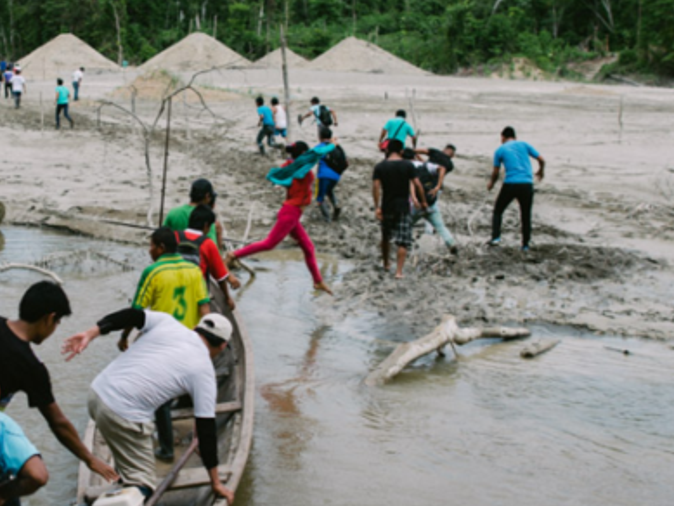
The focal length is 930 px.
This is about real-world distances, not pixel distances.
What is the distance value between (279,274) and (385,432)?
208 inches

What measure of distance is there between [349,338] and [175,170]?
836 centimetres

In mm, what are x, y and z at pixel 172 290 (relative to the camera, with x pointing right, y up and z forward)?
(-987, -223, 5519)

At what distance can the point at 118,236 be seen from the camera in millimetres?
13084

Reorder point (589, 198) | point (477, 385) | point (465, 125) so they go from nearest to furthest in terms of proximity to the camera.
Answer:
point (477, 385)
point (589, 198)
point (465, 125)

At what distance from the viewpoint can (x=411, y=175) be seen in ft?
33.7

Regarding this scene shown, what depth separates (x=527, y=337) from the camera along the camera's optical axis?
9.28 m

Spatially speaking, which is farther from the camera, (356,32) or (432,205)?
(356,32)

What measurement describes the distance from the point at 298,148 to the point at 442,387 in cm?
487

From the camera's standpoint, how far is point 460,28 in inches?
1706

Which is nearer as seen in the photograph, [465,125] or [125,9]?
[465,125]

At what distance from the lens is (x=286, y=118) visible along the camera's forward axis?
1770 cm

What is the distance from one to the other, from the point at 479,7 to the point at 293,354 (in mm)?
39177

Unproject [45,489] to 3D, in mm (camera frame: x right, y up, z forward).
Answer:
(-1812, -1485, 5604)

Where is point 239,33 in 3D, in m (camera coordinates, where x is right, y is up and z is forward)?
(-5.02, 11.19, 47.75)

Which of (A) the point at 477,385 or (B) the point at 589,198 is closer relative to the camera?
(A) the point at 477,385

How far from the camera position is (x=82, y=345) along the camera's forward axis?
13.7 feet

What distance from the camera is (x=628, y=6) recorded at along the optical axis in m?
45.2

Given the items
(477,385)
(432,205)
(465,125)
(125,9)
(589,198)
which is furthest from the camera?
(125,9)

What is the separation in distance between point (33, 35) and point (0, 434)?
47.8 metres

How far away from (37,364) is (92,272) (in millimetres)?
8269

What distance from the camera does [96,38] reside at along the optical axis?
44569 mm

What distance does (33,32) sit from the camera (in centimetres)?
4690
